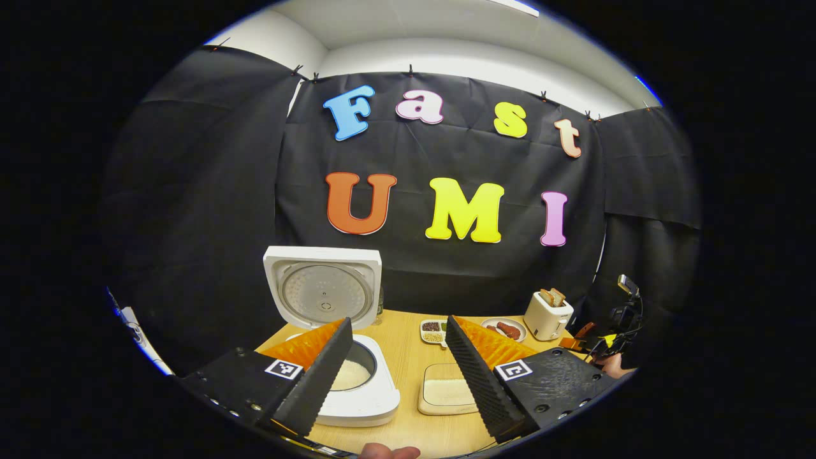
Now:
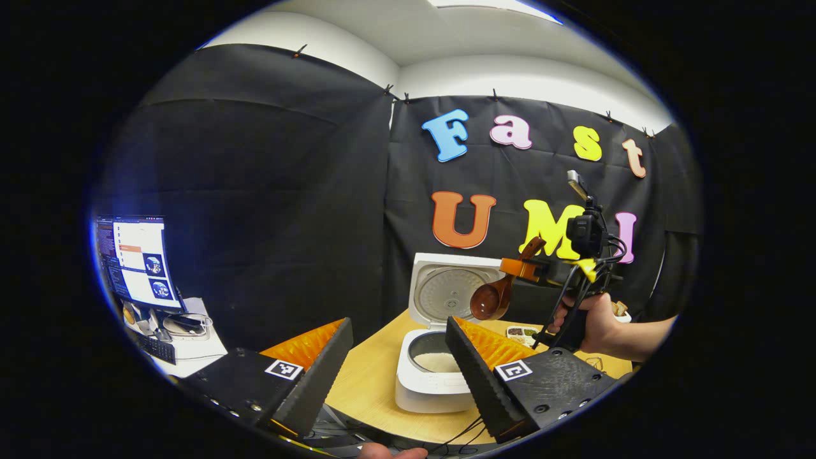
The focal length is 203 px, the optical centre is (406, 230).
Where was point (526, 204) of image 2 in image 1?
[433, 182]
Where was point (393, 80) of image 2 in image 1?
[312, 62]
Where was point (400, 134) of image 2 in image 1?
[299, 114]
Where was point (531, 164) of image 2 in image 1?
[441, 139]
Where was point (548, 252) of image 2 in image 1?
[461, 236]
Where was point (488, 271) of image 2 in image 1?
[356, 265]
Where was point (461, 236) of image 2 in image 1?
[358, 220]
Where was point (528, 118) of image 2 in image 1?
[442, 93]
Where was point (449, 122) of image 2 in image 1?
[352, 99]
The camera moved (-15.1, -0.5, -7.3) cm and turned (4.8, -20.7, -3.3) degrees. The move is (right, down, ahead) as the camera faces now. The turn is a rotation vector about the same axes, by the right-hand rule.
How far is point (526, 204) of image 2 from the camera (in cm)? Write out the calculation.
Match in image 1: (433, 182)
Lens distortion: too large to triangulate
Depth by eye: about 81.1 cm
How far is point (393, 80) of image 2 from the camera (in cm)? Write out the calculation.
Match in image 1: (312, 62)
Lens distortion: too large to triangulate
Depth by eye: about 121.8 cm
